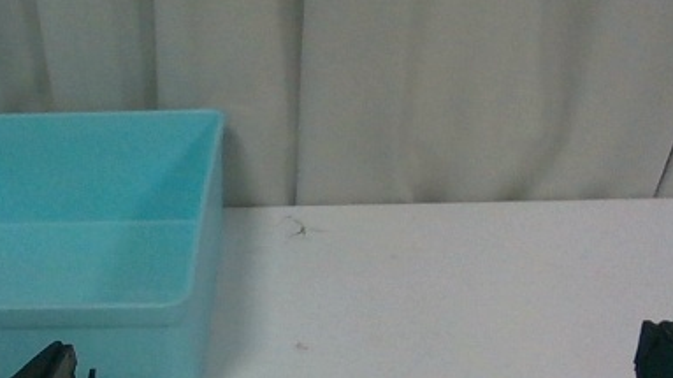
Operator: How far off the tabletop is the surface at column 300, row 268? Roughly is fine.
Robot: About 0 cm.
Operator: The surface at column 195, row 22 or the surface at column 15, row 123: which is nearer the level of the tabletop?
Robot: The surface at column 15, row 123.
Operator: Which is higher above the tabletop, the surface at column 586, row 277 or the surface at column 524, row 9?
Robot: The surface at column 524, row 9.
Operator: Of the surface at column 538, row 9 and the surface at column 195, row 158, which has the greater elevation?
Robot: The surface at column 538, row 9.
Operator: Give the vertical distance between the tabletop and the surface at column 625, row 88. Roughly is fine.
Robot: About 11 cm.
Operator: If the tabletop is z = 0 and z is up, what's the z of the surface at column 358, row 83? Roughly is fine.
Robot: About 12 cm.
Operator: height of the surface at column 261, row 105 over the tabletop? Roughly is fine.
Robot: About 10 cm.
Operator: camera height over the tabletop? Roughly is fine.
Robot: About 34 cm.
